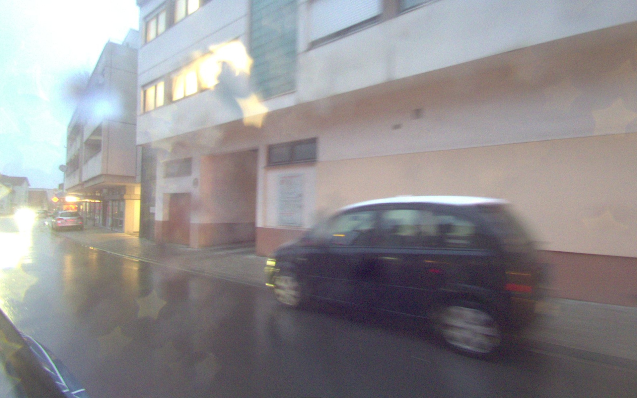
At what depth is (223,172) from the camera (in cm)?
1345

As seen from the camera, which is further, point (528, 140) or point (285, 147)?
point (285, 147)

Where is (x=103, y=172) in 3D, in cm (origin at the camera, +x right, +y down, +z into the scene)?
(-1190, -141, 1877)

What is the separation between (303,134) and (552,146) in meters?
5.77

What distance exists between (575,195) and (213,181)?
11290mm

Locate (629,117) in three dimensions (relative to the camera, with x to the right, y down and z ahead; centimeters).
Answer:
(480, -119, 503)

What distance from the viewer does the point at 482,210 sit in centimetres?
348

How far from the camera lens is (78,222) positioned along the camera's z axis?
25375mm

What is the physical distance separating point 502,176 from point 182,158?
1166 centimetres

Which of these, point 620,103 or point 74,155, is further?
point 74,155

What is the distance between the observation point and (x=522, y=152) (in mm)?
5902

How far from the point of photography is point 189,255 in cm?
1125

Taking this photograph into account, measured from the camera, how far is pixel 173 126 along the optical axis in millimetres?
12437

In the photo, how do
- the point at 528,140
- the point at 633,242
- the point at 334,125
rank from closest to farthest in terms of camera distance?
the point at 633,242 → the point at 528,140 → the point at 334,125

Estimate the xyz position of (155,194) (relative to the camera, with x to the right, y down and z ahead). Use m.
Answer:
(-7.61, -0.14, 15.94)

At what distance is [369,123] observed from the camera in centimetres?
798

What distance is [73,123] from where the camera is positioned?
33917mm

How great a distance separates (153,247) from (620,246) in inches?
547

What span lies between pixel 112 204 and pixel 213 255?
15.8 meters

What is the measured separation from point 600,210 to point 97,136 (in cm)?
2693

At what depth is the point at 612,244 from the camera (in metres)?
5.10

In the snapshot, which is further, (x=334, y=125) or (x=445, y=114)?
(x=334, y=125)

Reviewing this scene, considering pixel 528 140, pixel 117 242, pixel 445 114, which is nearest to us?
pixel 528 140
